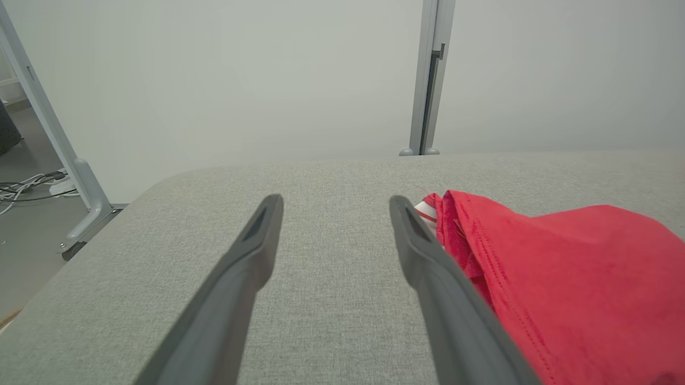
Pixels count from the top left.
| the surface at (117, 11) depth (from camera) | 60.3 centimeters |
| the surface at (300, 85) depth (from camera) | 68.5 centimeters |
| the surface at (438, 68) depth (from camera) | 65.3 centimeters |
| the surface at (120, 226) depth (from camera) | 35.6 centimeters |
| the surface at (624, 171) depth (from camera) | 37.9 centimeters |
